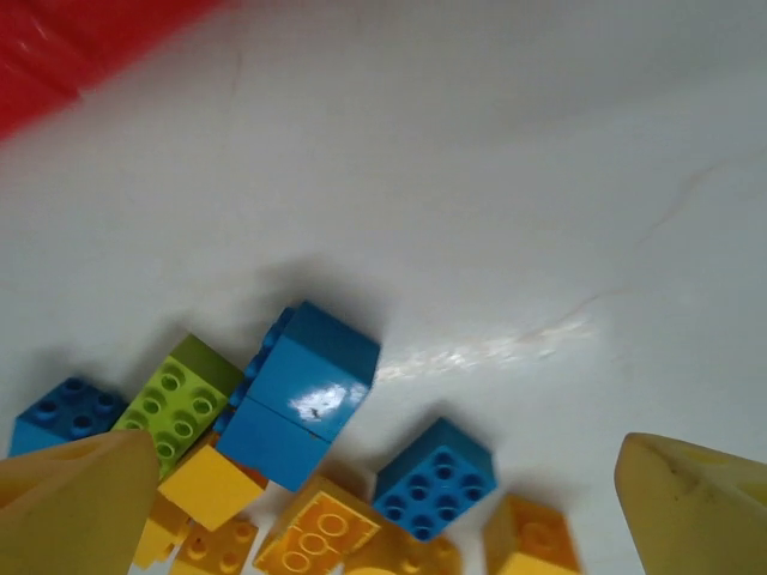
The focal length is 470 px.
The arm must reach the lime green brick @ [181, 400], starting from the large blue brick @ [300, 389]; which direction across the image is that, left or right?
Left
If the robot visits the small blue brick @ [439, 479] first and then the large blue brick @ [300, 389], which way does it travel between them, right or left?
Left
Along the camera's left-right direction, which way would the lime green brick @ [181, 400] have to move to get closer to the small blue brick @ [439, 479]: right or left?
Right
